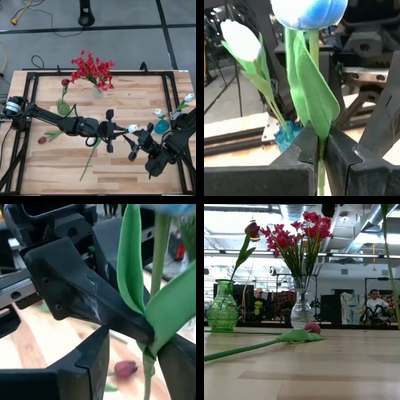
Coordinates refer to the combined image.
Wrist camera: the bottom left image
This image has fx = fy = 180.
jaw alignment to the leaf located at <195, 280>	right: 2.1 cm, up: 3.9 cm
